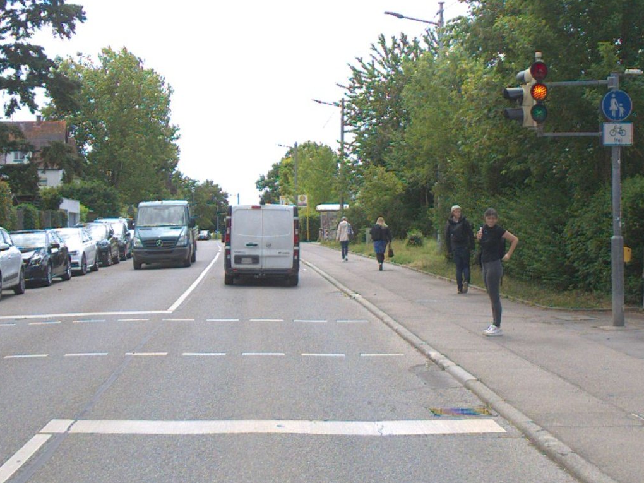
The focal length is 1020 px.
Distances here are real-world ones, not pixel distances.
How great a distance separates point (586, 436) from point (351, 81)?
5855cm

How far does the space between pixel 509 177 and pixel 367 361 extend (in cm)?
1552

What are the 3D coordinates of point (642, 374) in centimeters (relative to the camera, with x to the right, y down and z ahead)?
(314, 124, 1007)

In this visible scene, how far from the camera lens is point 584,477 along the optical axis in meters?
6.17

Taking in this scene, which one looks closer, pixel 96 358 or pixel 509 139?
pixel 96 358

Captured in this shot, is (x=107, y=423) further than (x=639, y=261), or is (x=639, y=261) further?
(x=639, y=261)

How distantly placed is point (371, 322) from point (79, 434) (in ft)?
28.9

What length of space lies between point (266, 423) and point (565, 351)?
5142 millimetres

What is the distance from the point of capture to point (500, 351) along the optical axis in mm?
11971

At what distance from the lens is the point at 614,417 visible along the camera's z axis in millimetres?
7942

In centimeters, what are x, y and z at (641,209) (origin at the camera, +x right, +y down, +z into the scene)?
(518, -50, 1663)

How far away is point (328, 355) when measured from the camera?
475 inches

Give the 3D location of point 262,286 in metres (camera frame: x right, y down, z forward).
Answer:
(-1.43, 1.04, 24.47)

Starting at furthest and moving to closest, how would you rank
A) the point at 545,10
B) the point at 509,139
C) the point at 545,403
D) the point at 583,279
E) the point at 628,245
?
the point at 509,139
the point at 583,279
the point at 545,10
the point at 628,245
the point at 545,403

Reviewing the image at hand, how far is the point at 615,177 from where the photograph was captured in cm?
1881

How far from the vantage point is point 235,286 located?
24.1 meters

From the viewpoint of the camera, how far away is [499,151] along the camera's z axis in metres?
23.6

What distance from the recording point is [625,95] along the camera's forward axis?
1785 cm

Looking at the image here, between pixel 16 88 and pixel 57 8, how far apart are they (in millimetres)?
4589

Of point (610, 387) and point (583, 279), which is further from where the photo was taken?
point (583, 279)

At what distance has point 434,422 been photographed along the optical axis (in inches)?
312

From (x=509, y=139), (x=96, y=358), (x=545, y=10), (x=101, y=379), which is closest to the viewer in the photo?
(x=101, y=379)

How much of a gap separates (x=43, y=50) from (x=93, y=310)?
37.4 m
